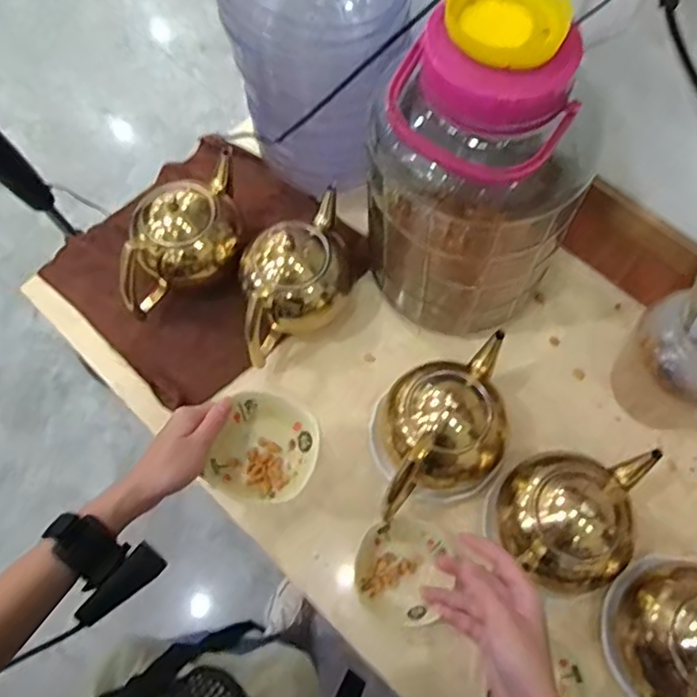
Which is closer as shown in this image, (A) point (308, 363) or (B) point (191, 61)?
(A) point (308, 363)

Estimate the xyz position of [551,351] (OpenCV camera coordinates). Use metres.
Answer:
(0.250, 0.003, 0.733)

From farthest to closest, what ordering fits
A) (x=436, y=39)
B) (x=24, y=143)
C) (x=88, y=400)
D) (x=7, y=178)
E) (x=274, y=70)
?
(x=24, y=143) > (x=88, y=400) > (x=7, y=178) > (x=274, y=70) > (x=436, y=39)

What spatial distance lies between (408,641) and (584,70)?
1.938 feet

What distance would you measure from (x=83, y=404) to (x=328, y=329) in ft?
3.182

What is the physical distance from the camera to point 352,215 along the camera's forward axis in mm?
775

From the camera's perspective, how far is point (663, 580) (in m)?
0.566

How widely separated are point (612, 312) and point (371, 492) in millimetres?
374

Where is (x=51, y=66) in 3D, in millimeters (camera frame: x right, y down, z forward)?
(-920, -877, 1933)

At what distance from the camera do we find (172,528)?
1295 mm

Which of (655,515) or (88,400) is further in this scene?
(88,400)

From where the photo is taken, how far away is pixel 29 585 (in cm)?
45.4

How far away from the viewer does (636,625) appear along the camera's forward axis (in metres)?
0.560

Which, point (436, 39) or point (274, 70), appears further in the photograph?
point (274, 70)

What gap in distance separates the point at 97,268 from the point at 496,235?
508 millimetres

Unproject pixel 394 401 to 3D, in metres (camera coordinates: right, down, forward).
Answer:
(0.048, 0.055, 0.631)

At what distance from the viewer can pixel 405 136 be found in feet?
1.706

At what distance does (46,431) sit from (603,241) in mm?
1326

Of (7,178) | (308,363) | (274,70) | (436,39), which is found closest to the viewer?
(436,39)

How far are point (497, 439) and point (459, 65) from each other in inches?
13.82

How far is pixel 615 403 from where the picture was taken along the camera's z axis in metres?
0.699

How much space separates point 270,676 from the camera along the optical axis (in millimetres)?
510

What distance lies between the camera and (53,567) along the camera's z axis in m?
0.465
